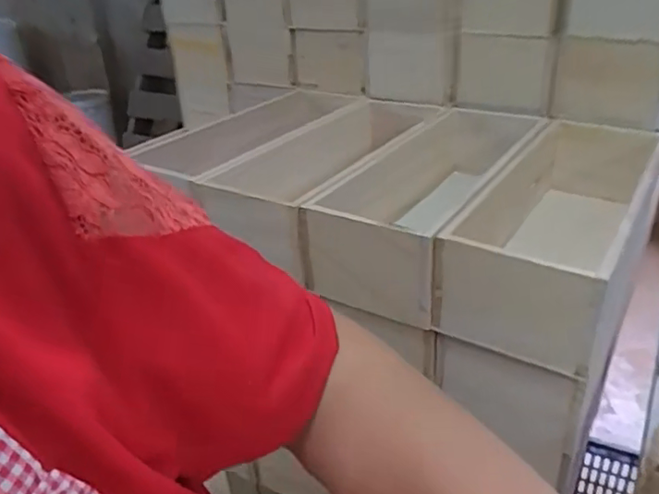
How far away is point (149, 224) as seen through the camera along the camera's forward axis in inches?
8.60

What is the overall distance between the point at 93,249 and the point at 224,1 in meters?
0.809

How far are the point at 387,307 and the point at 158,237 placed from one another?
29.8 centimetres

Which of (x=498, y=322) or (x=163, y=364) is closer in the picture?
(x=163, y=364)

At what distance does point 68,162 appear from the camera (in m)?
0.195

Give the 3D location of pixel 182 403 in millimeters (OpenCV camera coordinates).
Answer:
(-59, 63, 229)

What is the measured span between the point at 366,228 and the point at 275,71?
0.532 metres

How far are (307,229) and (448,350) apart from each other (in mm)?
162

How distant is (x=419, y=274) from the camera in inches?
18.10

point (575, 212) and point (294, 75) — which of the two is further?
point (294, 75)

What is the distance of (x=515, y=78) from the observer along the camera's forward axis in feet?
2.358

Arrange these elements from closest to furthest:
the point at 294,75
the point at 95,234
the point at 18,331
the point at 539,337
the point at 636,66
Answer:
the point at 18,331, the point at 95,234, the point at 539,337, the point at 636,66, the point at 294,75

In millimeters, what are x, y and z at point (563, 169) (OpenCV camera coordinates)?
(281, -93, 676)

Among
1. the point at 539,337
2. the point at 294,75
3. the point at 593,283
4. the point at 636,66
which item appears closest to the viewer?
the point at 593,283

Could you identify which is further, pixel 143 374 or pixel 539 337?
pixel 539 337

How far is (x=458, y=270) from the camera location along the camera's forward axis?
43.9cm

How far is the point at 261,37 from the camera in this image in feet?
2.895

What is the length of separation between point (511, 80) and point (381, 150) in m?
0.238

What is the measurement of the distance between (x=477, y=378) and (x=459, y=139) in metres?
0.344

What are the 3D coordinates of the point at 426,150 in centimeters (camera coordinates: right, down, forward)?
(11.9, -11.8, 69.3)

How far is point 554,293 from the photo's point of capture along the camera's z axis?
15.90 inches

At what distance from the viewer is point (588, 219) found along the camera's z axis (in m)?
0.610

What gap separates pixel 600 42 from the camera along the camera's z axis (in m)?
0.633
